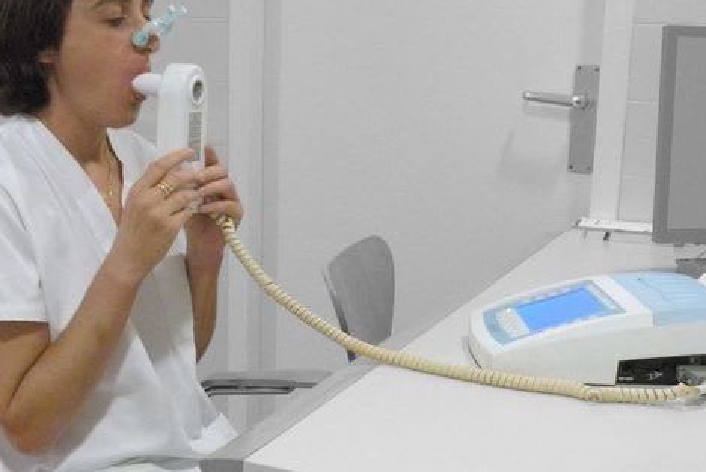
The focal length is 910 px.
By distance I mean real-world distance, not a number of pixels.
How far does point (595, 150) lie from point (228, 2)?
3.55 feet

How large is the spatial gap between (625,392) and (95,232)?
739 mm

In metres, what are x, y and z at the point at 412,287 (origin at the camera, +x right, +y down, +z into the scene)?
(0.17, 0.14, 2.55)

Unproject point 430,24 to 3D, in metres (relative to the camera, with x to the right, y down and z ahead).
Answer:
(0.21, -0.56, 2.41)

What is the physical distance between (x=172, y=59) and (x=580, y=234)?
1294 millimetres

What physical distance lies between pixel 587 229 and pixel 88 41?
122 centimetres

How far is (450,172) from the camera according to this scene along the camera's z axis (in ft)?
8.06

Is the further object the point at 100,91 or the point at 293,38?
the point at 293,38

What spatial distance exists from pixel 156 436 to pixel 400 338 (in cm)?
37

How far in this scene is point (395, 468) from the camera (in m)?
0.86

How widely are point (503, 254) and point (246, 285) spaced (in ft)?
2.45

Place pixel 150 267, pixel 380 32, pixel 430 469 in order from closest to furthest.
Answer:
pixel 430 469
pixel 150 267
pixel 380 32

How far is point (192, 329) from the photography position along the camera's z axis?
142cm

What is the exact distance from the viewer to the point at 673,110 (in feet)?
5.02

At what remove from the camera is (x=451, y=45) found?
240 cm

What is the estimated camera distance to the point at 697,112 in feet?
5.05

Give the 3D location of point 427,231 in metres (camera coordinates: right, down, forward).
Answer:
(0.20, -0.01, 2.51)

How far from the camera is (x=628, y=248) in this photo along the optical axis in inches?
73.6

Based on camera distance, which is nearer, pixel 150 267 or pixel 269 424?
pixel 269 424

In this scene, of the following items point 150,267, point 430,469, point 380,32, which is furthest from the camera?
point 380,32

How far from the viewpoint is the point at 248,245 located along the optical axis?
2670mm

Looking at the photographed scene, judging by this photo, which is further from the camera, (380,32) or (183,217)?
(380,32)

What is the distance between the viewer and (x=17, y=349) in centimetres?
117
